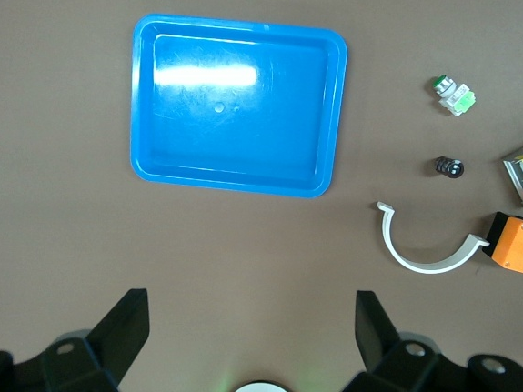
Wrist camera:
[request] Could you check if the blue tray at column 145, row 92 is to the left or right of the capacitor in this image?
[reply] Left.
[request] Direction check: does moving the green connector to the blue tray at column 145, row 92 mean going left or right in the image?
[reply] Left.
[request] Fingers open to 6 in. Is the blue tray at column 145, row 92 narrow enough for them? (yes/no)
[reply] No.
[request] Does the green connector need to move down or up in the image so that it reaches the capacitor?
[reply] Down.
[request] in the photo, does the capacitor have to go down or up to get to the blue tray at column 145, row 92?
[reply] Up.
